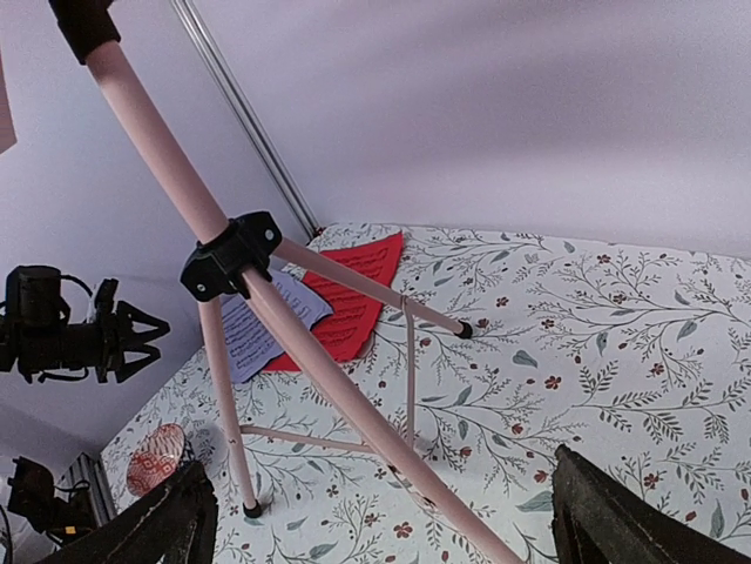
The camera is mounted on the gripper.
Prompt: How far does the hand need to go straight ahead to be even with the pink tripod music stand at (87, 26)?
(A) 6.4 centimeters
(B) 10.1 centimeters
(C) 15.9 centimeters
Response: (B)

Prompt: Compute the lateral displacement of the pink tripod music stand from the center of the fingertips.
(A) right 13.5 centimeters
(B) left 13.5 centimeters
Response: (B)

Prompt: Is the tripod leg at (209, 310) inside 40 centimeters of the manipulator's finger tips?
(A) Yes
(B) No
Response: (A)

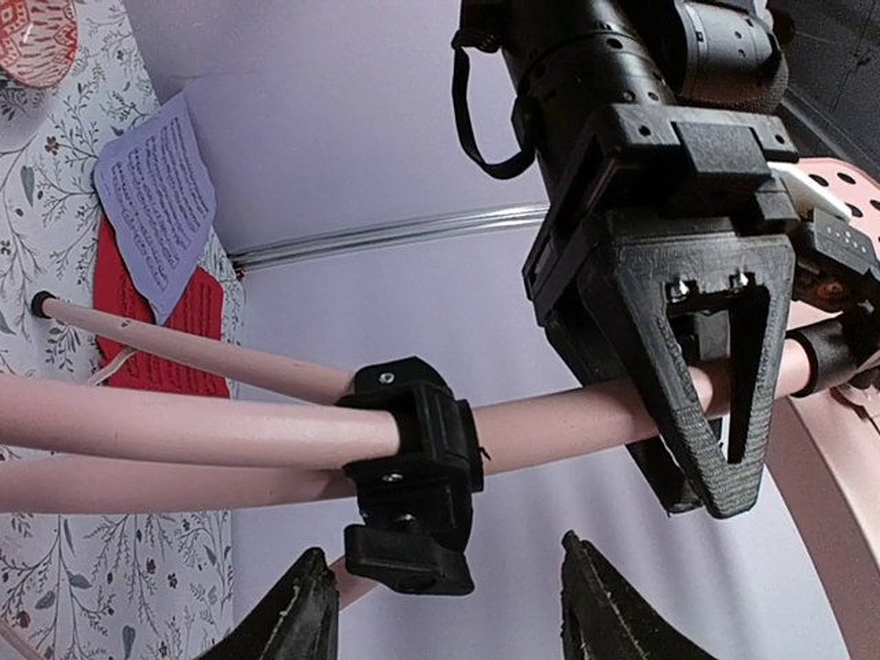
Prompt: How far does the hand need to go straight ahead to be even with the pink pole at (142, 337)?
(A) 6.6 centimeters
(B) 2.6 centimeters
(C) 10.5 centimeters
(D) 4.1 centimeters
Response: (C)

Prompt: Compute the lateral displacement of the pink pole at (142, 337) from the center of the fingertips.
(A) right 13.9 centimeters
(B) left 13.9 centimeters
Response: (B)

